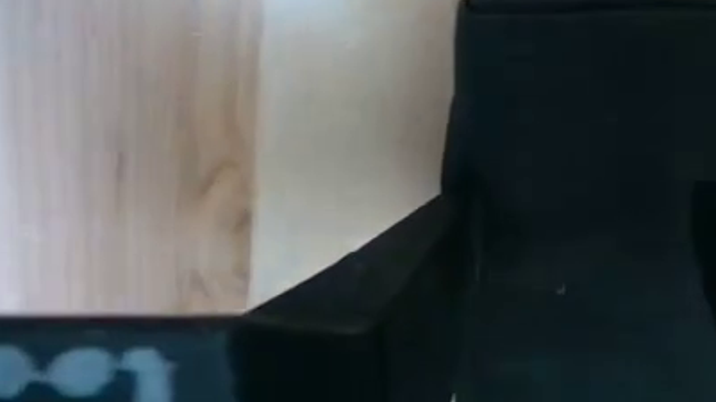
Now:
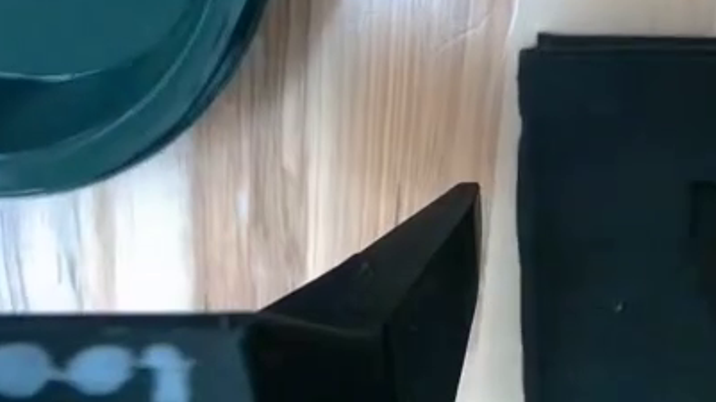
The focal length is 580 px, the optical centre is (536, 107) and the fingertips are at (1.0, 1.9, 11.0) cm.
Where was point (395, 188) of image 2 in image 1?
[115, 160]
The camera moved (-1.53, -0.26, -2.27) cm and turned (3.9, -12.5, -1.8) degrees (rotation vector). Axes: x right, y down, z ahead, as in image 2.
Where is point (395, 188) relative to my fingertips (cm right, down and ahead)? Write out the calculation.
Match in image 1: (115, 160)
Lens distortion: small
With the camera's turn undone = (115, 160) rotated by (-3.9, 12.5, 1.8) degrees = (280, 182)
Disparity in x = 280 - 395 = -115 px
Pixels from centre = 280 - 536 = -256 px
Depth = (focal length · move right - pixels from centre · move ahead) / disparity = (580 · (-1.53) - (-256) · (-2.27)) / (-115) = (-887.4 - 581.12) / (-115) = -1468.52 / (-115) = 12.8 cm
Right of the camera = (x - centre x) · depth / focal length = (395 - 536) · 12.8 / 580 = -3.1 cm
Down from the camera = (y - centre y) · depth / focal length = (188 - 107) · 12.8 / 580 = 1.8 cm
From the fingertips = (right, down, depth) - fingertips = (-3.1, 1.8, 12.8) - (1.0, 1.9, 11.0) = (-4.1, -0.1, 1.8) cm
Is that point where the fingertips would close? no
